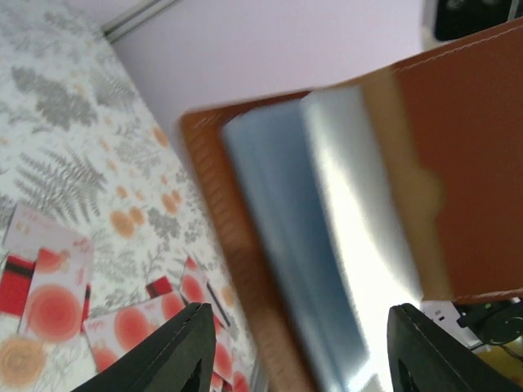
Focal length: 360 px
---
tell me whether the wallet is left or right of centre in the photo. right
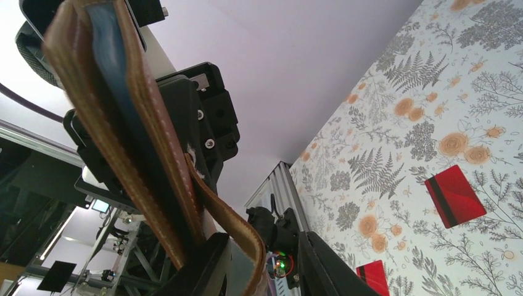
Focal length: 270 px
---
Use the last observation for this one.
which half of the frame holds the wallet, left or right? left
